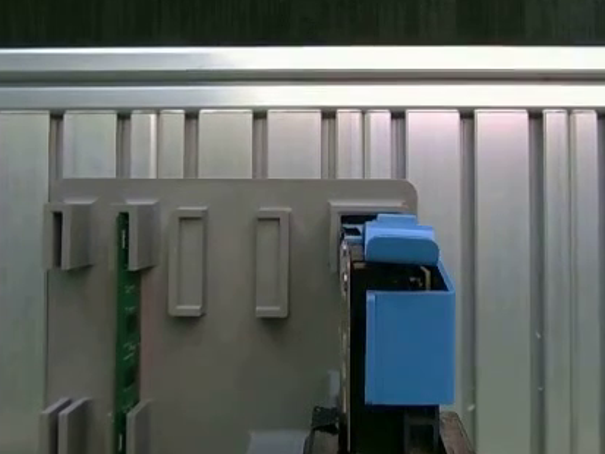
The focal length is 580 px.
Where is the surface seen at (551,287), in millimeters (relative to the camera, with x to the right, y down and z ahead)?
(143, 35, 324)

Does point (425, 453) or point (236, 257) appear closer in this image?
point (425, 453)

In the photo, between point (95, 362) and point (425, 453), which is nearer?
point (425, 453)

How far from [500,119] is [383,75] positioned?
0.072 m

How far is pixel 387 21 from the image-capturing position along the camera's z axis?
3.649ft

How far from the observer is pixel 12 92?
0.343m

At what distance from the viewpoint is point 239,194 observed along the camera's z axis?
12.85 inches

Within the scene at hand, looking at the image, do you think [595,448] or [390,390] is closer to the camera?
[390,390]

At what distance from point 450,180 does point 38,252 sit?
24.0 centimetres

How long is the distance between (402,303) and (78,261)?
0.244 meters

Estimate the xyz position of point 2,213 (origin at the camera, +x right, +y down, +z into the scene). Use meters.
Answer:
(-0.173, -0.009, 0.348)

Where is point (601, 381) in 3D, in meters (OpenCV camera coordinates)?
(0.172, 0.089, 0.325)

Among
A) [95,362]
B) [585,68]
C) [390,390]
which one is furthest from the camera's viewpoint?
[95,362]

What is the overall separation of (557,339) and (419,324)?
9.47 inches

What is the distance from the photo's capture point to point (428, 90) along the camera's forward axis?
324 mm

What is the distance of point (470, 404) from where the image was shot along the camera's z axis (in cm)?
33.3

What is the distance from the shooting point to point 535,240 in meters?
0.326

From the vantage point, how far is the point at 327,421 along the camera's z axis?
14.4 centimetres

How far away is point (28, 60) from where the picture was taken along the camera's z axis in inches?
13.40

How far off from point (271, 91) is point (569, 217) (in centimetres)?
18.6

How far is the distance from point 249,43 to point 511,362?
3.139ft

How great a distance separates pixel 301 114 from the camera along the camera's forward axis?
1.084ft

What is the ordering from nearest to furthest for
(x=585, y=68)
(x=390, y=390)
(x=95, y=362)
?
(x=390, y=390), (x=585, y=68), (x=95, y=362)
